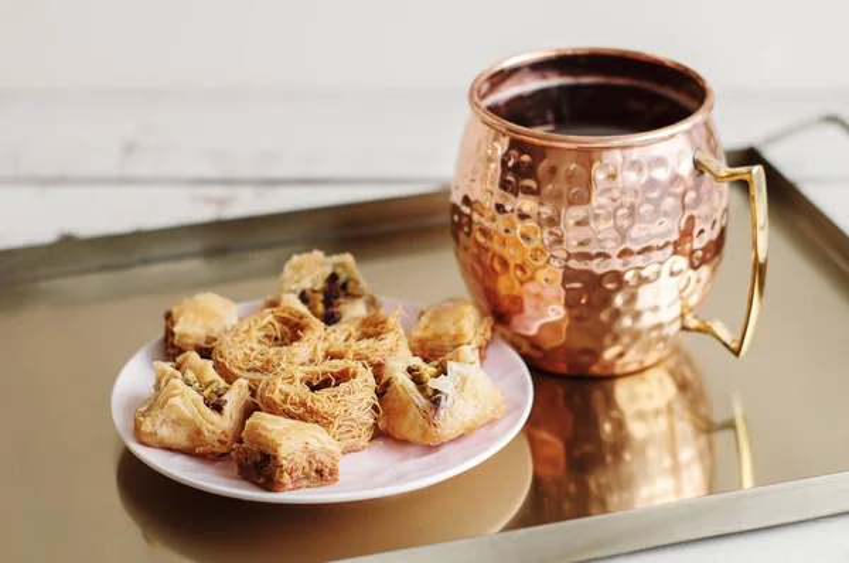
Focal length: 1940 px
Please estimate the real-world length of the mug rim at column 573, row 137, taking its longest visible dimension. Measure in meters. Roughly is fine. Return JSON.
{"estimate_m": 0.09}
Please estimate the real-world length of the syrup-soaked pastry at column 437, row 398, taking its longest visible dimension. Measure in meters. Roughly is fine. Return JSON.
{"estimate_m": 0.04}
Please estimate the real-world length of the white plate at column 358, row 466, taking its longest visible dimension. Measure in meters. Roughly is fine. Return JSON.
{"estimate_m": 0.14}
